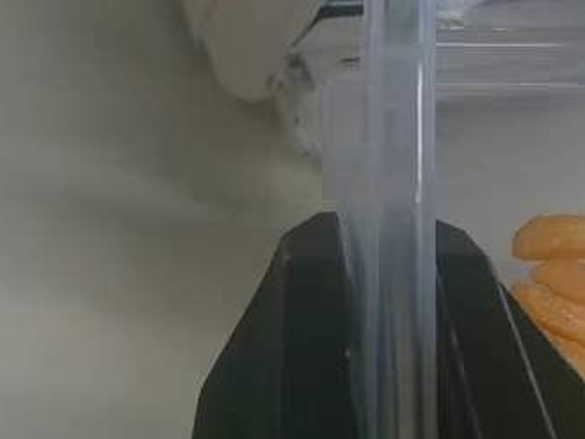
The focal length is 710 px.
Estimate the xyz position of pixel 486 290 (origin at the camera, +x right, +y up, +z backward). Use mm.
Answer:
(20, -7, -72)

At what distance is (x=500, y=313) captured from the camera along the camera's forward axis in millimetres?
69

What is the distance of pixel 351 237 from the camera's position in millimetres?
76

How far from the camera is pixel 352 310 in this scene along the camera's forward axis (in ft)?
0.229

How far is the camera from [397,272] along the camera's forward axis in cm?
7.3

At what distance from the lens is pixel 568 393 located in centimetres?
6.4

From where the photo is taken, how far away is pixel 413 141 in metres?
0.074

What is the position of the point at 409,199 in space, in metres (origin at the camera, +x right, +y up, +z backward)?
(0.012, 0.002, -0.074)

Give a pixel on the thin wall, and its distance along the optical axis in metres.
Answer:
(395,98), 0.074 metres

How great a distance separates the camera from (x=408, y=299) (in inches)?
2.83

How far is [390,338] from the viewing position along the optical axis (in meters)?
0.071
